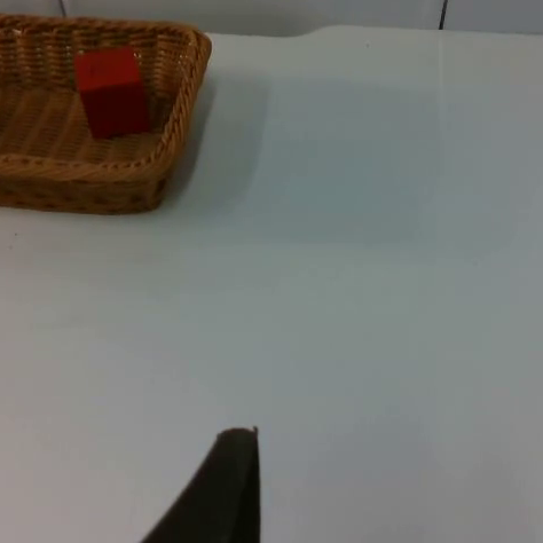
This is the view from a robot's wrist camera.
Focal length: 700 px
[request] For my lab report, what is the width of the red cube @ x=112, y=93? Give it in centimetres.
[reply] approx. 5.1 cm
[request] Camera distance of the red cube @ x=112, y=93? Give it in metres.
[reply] approx. 0.553 m
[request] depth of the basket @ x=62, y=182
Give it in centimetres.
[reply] approx. 49.1 cm
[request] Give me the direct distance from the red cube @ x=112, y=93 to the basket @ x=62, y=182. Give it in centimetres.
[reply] approx. 10.3 cm
